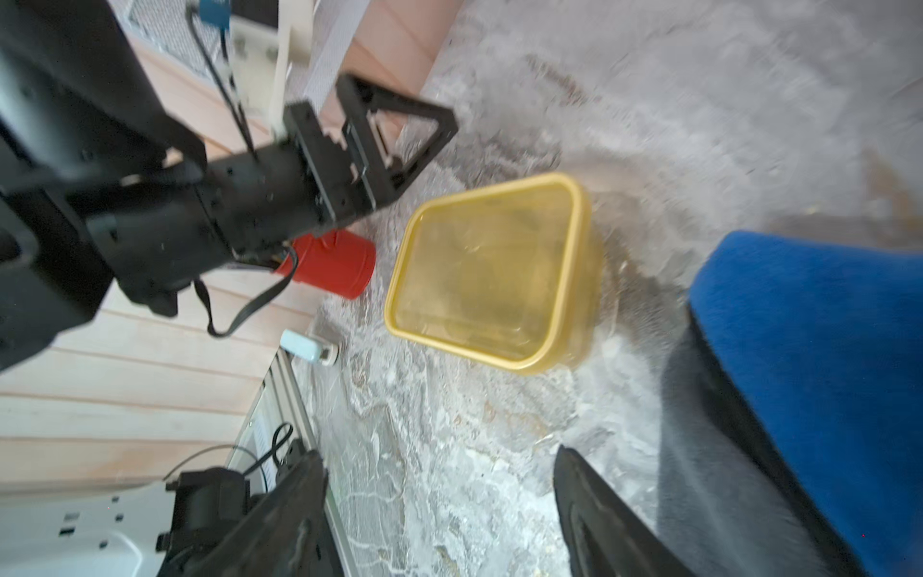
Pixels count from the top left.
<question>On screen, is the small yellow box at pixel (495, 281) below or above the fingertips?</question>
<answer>Above</answer>
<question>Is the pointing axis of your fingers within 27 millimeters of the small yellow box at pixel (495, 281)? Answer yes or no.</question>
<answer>No</answer>
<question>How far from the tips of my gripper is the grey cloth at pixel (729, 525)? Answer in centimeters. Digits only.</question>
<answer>12.9</answer>
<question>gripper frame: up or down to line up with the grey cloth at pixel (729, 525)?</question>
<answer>down</answer>
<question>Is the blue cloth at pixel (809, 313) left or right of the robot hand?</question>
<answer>right</answer>
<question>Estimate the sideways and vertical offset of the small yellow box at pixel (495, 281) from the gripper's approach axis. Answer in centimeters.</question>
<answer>4.7 right and 4.6 down</answer>
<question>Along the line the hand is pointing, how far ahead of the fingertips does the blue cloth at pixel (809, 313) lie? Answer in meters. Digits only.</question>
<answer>0.053</answer>
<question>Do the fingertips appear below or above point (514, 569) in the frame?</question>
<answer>Above</answer>
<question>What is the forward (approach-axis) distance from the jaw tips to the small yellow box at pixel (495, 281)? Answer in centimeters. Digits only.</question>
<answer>21.2</answer>
